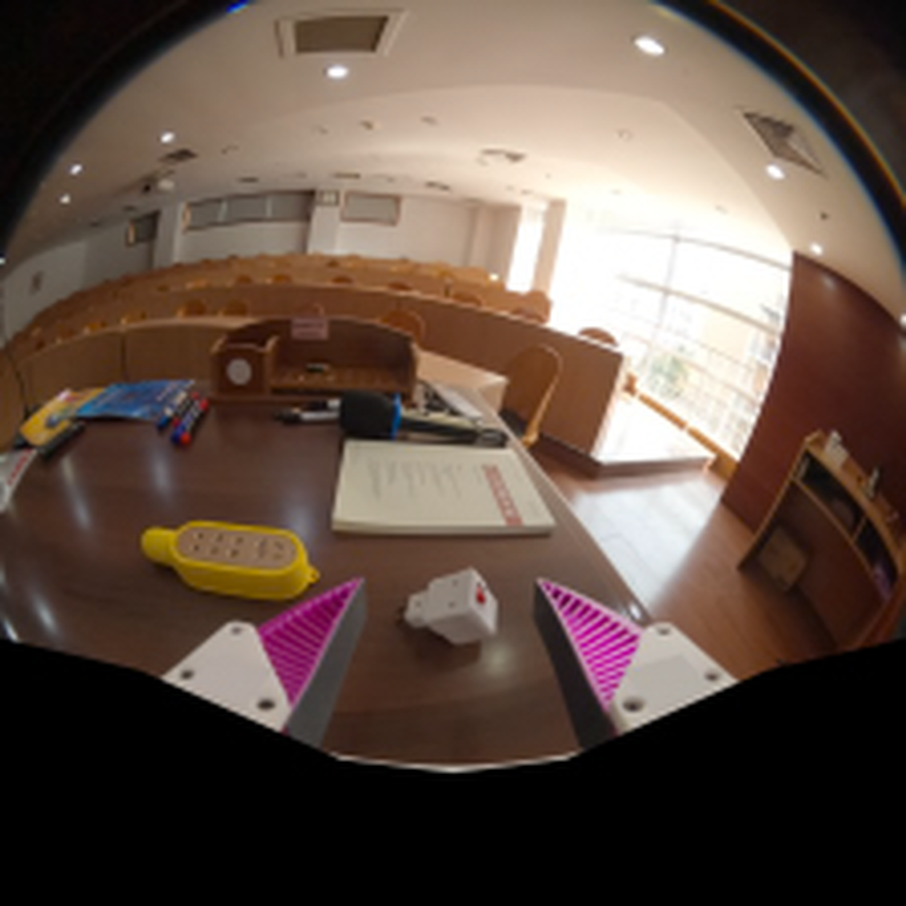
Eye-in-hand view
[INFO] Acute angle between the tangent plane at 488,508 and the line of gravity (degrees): 89 deg
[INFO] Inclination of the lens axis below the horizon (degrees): 30 deg
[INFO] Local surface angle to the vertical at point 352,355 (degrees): 5 deg
